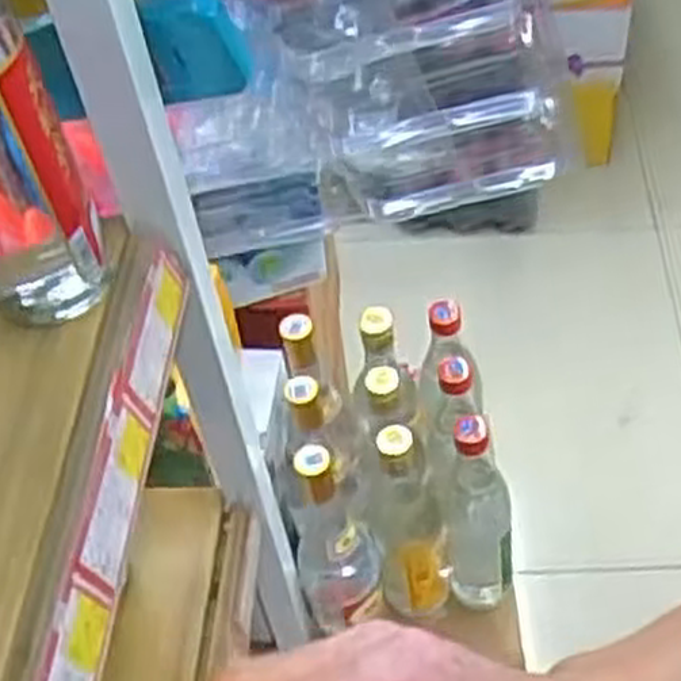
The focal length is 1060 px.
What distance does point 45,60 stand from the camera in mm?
562

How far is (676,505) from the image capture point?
2.016m

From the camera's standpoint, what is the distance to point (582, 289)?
201.2 cm

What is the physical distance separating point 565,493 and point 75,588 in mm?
1577

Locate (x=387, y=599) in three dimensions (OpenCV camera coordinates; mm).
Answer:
(47, 253, 1050)

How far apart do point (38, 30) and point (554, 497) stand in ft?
5.117

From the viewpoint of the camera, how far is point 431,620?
3.570 ft

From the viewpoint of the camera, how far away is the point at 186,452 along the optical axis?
0.928 meters

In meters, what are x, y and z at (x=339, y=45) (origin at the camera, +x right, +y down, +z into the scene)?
(0.000, -0.170, 0.612)

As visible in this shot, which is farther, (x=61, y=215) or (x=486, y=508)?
(x=486, y=508)

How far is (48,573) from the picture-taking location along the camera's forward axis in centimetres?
48.5

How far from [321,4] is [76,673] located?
0.357m

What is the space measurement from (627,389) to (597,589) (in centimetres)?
42.5

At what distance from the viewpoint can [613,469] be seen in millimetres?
1991

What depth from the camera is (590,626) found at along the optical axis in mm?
1741

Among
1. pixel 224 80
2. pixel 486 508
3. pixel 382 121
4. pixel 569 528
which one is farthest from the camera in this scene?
pixel 569 528

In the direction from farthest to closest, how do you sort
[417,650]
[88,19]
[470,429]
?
[470,429], [88,19], [417,650]

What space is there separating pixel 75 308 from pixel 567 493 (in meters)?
1.531

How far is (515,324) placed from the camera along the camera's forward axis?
1.955m

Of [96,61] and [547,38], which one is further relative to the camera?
[547,38]

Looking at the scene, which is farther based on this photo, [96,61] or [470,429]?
[470,429]

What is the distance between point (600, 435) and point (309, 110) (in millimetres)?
1456

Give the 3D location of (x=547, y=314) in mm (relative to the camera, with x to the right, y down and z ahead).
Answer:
(391, -48, 1983)
